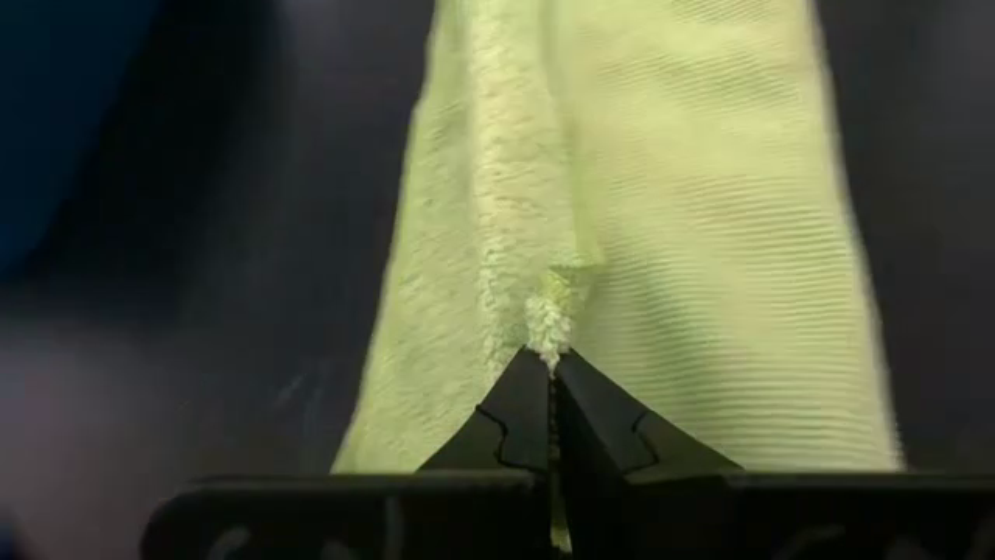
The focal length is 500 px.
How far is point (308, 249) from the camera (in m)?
0.178
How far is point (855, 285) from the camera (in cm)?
13.5
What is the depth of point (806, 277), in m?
0.138
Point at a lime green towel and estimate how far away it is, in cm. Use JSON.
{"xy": [627, 227], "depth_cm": 15.0}
